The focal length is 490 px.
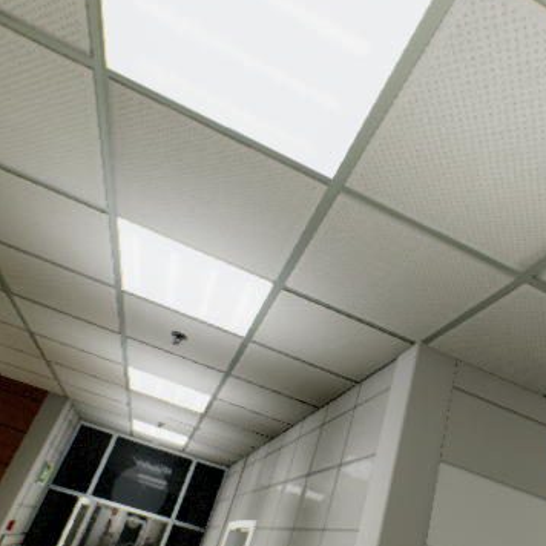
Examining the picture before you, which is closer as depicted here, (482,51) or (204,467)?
(482,51)

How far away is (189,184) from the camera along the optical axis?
2.53 meters

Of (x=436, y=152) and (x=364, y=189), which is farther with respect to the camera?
(x=364, y=189)

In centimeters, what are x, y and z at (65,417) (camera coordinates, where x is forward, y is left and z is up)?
(848, 341, -248)

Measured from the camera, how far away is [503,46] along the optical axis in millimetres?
1476

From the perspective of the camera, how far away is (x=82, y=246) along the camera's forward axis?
11.3 ft

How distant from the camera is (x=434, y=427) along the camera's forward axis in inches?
111

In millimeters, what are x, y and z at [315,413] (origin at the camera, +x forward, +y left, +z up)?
(4999, -456, -1492)

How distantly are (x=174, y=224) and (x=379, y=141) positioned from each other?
1.36 m

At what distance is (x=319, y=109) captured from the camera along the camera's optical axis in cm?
190

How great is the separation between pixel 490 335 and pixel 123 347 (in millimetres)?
3636

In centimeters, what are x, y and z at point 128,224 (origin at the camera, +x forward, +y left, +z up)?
(304, 80, 25)

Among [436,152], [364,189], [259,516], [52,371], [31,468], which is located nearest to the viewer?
[436,152]

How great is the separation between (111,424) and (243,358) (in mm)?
5970

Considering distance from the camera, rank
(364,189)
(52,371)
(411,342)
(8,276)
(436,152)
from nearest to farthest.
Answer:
1. (436,152)
2. (364,189)
3. (411,342)
4. (8,276)
5. (52,371)

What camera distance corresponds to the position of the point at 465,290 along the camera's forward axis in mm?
2457

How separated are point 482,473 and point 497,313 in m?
1.06

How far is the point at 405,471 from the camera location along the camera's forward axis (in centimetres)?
264

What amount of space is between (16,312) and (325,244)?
12.3 ft

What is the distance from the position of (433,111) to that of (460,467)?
6.93 ft

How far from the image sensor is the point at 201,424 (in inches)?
276

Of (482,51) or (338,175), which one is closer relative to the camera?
(482,51)

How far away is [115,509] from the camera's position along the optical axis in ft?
75.6
